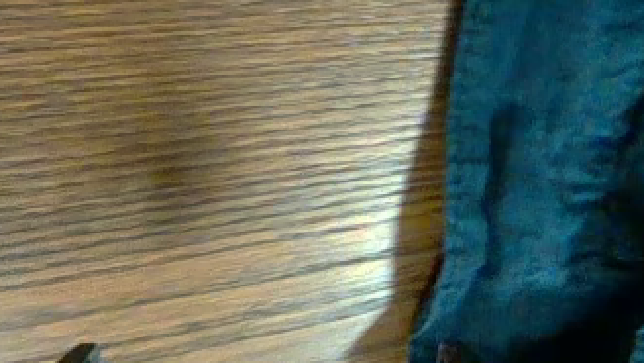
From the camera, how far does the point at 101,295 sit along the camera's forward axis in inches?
4.51

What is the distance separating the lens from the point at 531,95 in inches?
4.97

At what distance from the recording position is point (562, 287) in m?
0.140

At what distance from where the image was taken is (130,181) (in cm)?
11.0

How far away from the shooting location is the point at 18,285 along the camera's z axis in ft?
0.358

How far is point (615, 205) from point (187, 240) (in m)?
0.088

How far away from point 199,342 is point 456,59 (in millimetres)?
73

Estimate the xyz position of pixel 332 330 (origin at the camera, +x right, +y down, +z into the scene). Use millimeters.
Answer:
(2, 31, 133)

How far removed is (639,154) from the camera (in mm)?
134

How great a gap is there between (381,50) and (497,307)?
60 mm

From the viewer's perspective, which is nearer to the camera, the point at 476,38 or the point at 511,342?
the point at 476,38

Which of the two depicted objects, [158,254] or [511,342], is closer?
[158,254]

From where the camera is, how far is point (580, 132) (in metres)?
0.130

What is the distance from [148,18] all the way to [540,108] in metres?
0.077

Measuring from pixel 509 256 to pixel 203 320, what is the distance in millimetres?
63

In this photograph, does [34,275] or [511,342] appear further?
[511,342]

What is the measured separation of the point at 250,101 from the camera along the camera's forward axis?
0.113 metres

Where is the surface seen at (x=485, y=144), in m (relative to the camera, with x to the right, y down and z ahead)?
(0.032, -0.007, 0.128)

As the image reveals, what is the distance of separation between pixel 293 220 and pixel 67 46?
52 millimetres

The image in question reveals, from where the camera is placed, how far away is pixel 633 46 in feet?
0.415

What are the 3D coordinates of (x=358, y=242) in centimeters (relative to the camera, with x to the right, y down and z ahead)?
(0.7, 1.2, 12.9)
